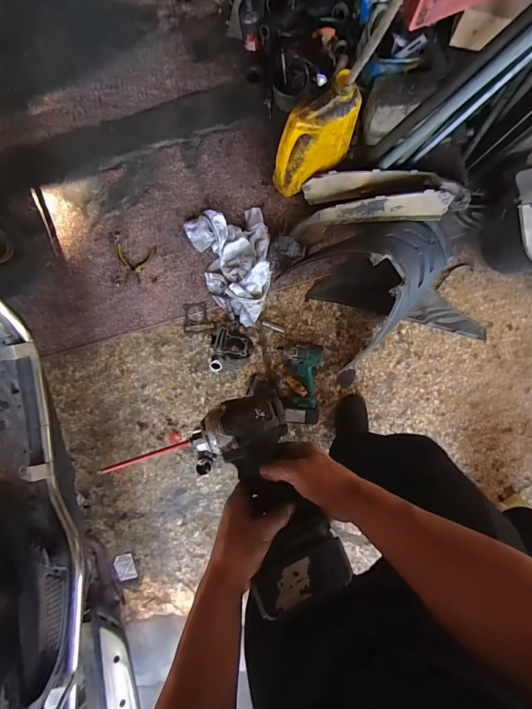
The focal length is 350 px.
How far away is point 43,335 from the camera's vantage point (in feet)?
3.659

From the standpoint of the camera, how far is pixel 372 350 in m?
1.091

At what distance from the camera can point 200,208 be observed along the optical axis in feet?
3.554

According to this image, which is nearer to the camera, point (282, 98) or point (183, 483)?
point (282, 98)

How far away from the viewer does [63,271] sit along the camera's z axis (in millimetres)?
1141

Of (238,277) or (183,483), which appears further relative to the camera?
(183,483)

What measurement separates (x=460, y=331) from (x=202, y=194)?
0.884 metres

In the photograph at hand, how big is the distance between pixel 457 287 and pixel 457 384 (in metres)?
0.292

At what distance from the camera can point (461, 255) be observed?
1043mm

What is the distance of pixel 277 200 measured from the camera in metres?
1.064

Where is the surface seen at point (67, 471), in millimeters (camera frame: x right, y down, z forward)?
(-500, 295, 888)

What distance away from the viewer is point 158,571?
1177 millimetres

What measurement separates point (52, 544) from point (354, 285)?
102.4 cm

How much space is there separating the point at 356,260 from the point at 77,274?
2.839ft

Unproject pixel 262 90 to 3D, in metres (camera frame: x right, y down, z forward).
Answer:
(-0.009, -0.740, 0.988)

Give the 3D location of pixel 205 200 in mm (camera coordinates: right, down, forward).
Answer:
(-186, -471, 1079)

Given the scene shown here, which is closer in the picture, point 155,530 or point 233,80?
point 233,80

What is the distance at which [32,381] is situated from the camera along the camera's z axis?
33.67 inches

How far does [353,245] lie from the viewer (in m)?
1.057

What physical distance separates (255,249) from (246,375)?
38.8 cm

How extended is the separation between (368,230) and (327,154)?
0.818 feet
